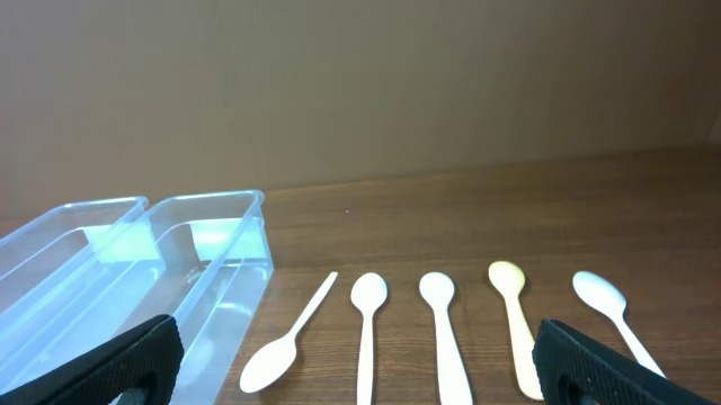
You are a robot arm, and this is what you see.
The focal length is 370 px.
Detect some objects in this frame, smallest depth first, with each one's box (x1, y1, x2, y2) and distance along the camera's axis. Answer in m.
- white plastic spoon: [240, 272, 338, 393]; 0.316 m
- white plastic spoon: [572, 271, 665, 377]; 0.336 m
- white plastic spoon: [489, 261, 543, 400]; 0.366 m
- white plastic spoon: [419, 272, 473, 405]; 0.370 m
- white plastic spoon: [351, 272, 388, 405]; 0.379 m
- clear plastic bin: [0, 197, 148, 362]; 0.409 m
- clear plastic bin: [0, 191, 273, 404]; 0.460 m

